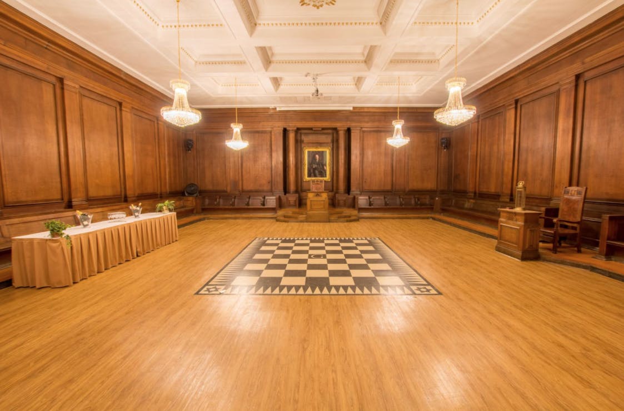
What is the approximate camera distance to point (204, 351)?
227 cm

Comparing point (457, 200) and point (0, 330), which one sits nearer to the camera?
point (0, 330)

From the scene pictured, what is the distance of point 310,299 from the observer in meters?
3.27

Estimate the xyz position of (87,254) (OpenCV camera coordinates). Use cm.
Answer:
(-328, 72, 399)

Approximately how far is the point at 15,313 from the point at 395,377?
3896 mm

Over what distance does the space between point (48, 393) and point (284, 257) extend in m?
3.46

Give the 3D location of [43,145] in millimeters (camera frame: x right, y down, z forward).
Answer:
(-4898, -1100, 4980)

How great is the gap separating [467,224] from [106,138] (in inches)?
383

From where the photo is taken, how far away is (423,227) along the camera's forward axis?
8.12 metres

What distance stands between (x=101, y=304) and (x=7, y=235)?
2518mm

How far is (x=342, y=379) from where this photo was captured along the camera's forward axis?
6.35 ft

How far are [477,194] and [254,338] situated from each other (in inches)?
347

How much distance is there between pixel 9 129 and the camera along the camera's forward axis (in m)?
4.43

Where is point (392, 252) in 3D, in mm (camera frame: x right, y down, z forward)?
(1572, 916, 5324)

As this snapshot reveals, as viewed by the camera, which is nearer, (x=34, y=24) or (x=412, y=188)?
(x=34, y=24)

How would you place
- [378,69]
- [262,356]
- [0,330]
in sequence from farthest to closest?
[378,69] > [0,330] > [262,356]

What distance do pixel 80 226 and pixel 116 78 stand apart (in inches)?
172

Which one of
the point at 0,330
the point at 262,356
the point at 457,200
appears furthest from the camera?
the point at 457,200

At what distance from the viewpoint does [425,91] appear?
28.1ft

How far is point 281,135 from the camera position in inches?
421

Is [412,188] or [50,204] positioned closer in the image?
[50,204]

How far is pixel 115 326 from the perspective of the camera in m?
2.67

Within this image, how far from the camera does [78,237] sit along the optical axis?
3.85 metres
